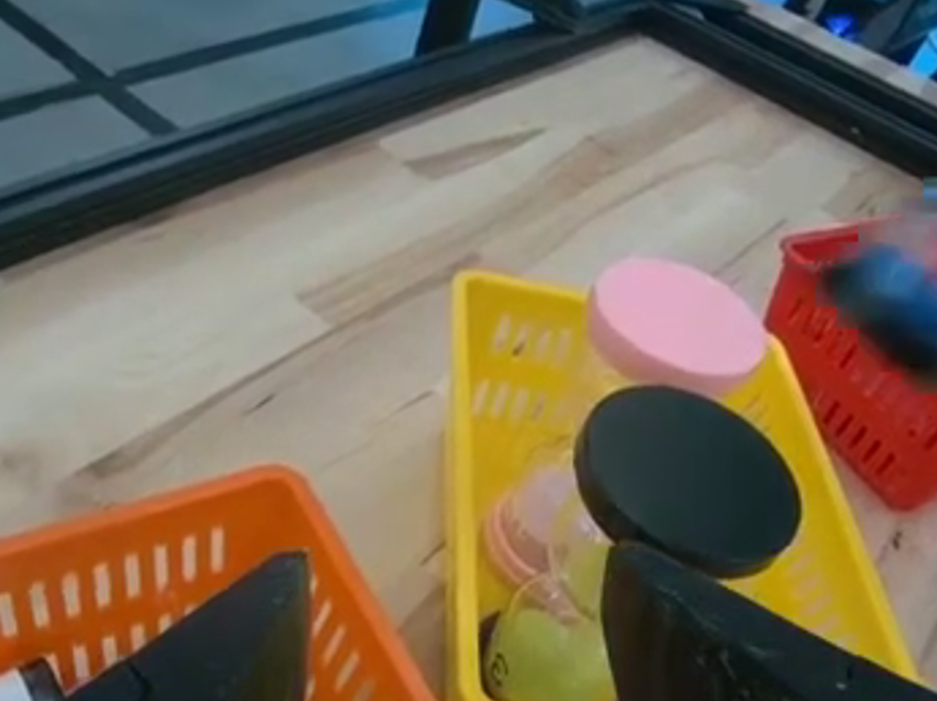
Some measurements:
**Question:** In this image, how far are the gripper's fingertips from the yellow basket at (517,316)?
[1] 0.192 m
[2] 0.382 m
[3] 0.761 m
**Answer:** 1

